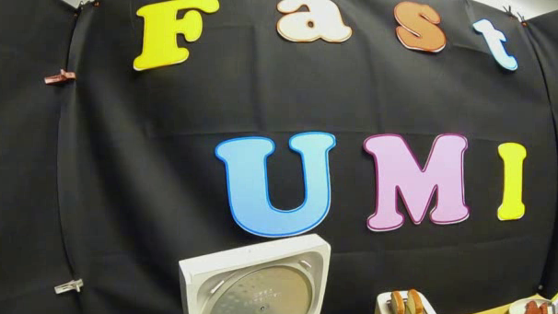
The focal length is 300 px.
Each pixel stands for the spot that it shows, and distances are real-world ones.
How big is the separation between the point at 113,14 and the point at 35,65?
1.227 feet

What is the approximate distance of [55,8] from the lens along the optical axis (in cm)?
71.4

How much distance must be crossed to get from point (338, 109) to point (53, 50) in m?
0.956

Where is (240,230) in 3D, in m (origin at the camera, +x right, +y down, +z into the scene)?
(-0.106, 0.235, 0.799)

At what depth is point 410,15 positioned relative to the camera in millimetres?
860

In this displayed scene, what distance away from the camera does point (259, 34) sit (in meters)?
0.865

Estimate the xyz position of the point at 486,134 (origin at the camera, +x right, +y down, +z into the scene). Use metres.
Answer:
(0.696, -0.118, 0.808)

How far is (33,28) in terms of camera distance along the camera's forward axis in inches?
24.45

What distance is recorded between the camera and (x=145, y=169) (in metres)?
0.787

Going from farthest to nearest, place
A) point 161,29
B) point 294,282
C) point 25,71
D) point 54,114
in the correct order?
point 161,29 > point 54,114 > point 25,71 > point 294,282

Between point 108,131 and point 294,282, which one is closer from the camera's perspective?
point 294,282

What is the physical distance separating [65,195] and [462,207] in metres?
1.236

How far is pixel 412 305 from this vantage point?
0.522 m

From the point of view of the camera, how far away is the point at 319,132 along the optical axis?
83.2 cm

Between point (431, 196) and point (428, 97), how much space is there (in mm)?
347

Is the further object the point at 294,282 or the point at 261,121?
the point at 261,121

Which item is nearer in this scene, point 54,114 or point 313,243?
point 313,243

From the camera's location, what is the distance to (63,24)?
76.4 centimetres

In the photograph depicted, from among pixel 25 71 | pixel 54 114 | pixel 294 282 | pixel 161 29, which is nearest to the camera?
pixel 294 282

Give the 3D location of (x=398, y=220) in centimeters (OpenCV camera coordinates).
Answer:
(35.7, 19.7, 80.1)

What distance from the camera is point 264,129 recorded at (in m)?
0.827

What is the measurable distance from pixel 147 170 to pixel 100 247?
0.315 meters

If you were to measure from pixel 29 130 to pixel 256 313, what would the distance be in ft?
2.659
